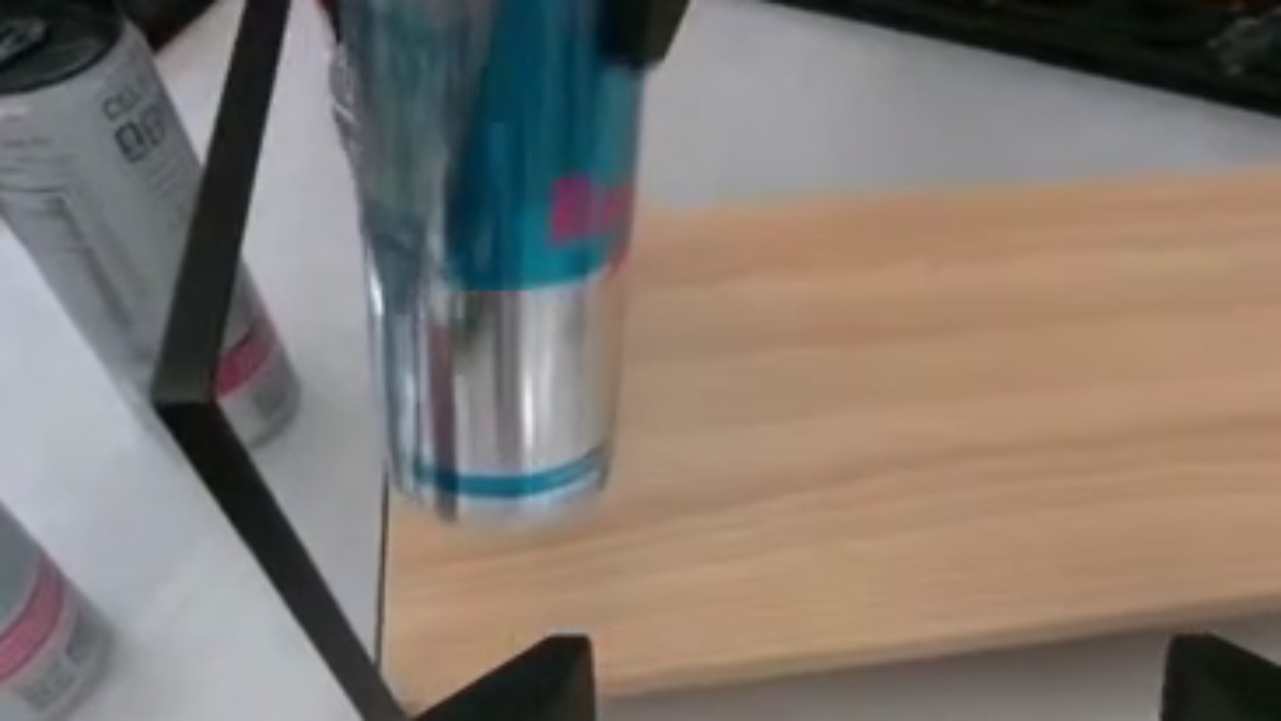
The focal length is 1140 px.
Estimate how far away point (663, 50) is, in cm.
19.2
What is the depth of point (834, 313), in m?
0.401
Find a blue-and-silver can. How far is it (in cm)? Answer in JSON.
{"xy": [495, 99], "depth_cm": 18.5}
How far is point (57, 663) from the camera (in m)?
0.333
